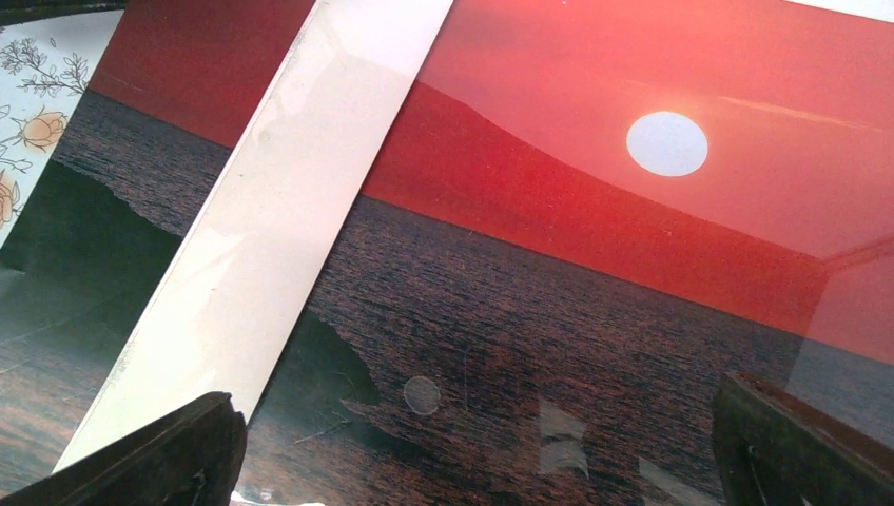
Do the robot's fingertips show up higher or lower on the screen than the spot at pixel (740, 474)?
Higher.
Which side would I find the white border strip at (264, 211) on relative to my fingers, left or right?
Left.
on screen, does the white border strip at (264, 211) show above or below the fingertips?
Above.
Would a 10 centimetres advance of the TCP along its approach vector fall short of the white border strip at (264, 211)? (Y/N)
N.
